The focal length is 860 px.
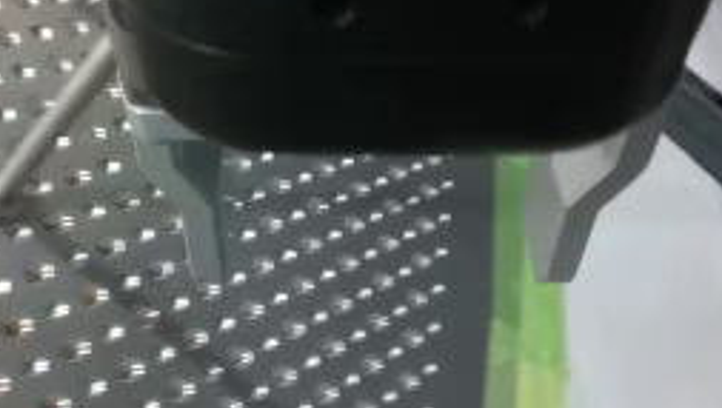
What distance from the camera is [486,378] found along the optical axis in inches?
15.52

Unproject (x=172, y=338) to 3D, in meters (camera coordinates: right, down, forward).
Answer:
(-0.067, 0.048, 0.304)

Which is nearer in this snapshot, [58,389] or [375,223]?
[58,389]

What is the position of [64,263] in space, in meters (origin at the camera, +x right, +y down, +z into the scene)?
(-0.100, 0.020, 0.289)

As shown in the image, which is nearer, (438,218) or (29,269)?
(29,269)

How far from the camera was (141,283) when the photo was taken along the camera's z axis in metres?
0.304

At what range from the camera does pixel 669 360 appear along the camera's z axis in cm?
49.4

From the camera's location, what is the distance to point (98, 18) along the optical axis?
337 mm

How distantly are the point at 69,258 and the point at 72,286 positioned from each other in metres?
0.010

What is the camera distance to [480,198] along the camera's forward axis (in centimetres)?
44.3

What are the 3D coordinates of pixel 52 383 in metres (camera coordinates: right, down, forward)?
(-0.098, 0.057, 0.271)

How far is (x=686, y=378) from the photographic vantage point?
49.9cm

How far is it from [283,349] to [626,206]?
278mm

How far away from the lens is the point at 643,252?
52.1 cm

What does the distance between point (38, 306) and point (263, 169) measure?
116mm

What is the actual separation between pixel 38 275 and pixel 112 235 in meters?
0.030

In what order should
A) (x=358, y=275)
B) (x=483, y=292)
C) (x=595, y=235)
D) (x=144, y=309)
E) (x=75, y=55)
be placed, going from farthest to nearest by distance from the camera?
(x=595, y=235), (x=483, y=292), (x=358, y=275), (x=75, y=55), (x=144, y=309)

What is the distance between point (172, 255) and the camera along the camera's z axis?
317 mm

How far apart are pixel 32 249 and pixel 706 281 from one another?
0.425 metres

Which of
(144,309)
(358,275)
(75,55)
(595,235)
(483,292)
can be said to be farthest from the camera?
(595,235)

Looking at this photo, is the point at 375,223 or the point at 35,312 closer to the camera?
the point at 35,312

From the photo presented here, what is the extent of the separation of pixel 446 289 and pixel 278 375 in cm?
10.5

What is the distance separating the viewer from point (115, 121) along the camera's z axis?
1.065ft
